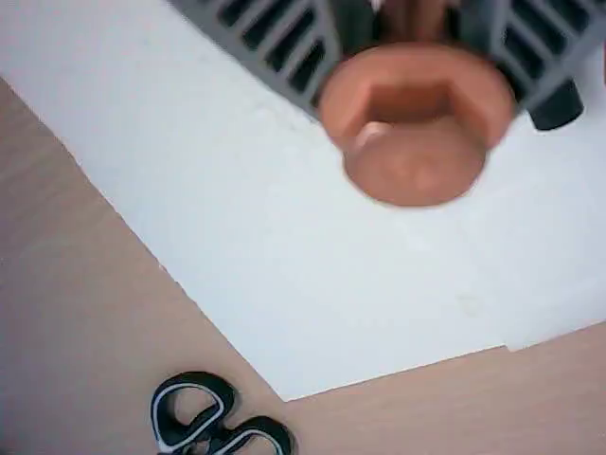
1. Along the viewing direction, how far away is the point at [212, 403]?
around 10.9 inches
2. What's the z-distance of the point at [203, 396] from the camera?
around 10.9 inches
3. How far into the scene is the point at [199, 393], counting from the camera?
around 10.9 inches
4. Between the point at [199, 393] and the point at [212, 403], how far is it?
around 0.4 inches
